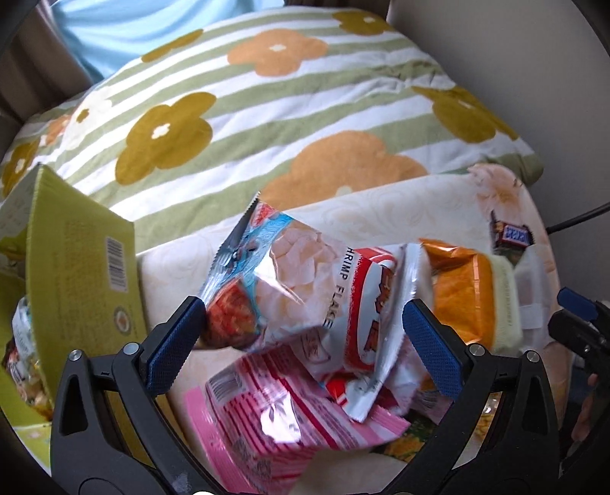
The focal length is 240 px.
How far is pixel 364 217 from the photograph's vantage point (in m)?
0.200

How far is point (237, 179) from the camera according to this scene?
37.8cm

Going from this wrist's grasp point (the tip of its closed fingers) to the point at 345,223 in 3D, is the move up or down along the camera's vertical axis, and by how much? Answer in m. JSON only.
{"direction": "up", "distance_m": 0.045}

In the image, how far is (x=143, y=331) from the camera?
0.506 feet

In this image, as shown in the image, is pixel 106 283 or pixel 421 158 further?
pixel 421 158

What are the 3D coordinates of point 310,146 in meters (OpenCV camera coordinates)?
(0.008, -0.156, 0.397)

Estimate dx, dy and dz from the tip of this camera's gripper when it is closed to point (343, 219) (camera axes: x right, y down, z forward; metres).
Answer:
(0.033, -0.048, 0.069)

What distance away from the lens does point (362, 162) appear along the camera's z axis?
345 millimetres

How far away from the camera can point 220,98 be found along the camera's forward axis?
0.446m

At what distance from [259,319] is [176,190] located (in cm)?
35.9

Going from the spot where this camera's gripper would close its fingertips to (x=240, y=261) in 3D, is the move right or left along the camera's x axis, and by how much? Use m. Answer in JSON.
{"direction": "left", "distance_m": 0.033}

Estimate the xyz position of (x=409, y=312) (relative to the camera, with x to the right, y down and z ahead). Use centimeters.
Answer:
(4.8, 3.6, 9.7)

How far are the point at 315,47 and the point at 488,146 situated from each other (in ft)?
1.732

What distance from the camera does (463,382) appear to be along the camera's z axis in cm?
5.1

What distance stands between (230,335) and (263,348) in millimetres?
17

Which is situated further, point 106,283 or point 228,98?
point 228,98

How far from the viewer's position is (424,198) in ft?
0.673

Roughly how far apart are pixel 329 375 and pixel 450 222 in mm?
179

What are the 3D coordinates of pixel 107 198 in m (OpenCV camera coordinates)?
(-0.423, -0.078, 0.366)

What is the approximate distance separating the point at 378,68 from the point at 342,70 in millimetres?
107

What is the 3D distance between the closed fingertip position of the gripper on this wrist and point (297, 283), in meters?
0.029

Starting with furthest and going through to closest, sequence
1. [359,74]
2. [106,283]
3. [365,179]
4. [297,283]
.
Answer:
[359,74]
[365,179]
[106,283]
[297,283]

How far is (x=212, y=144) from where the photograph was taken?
15.88 inches

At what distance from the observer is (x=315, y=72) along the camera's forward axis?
47.6 cm

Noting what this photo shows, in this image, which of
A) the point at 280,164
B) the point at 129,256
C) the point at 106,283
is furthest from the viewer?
the point at 280,164

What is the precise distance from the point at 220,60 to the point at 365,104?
43.2 cm

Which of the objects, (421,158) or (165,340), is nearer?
(165,340)
